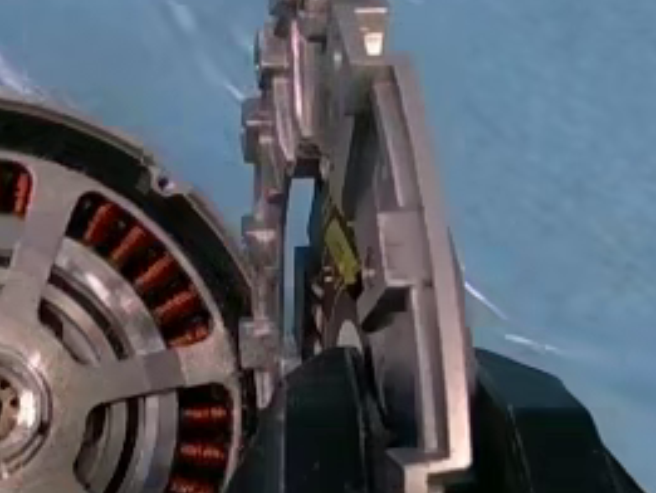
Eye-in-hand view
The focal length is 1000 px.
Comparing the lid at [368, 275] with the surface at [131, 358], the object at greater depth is the surface at [131, 358].
